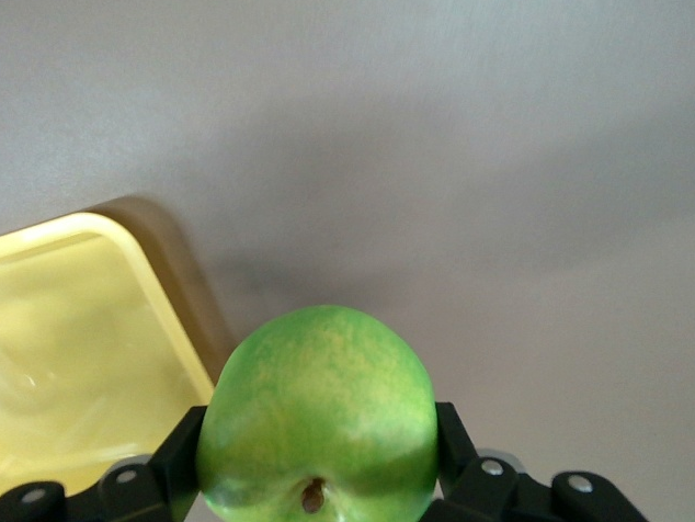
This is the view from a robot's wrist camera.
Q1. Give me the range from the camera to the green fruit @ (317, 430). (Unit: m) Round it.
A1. around 0.12 m

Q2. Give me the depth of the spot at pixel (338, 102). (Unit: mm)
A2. around 267 mm

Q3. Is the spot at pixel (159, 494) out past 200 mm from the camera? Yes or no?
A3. no

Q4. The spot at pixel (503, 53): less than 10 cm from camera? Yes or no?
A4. no

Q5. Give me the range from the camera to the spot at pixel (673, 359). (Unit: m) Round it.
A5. around 0.32 m

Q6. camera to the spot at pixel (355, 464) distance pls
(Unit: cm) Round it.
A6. around 12 cm

